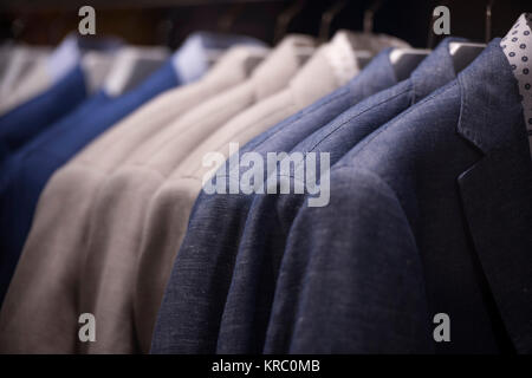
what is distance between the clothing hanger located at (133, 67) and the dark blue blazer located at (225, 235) around 84.4 centimeters
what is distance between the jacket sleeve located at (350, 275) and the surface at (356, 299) around 2.9 centimeters
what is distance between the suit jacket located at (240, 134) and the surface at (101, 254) around 30.9 centimeters
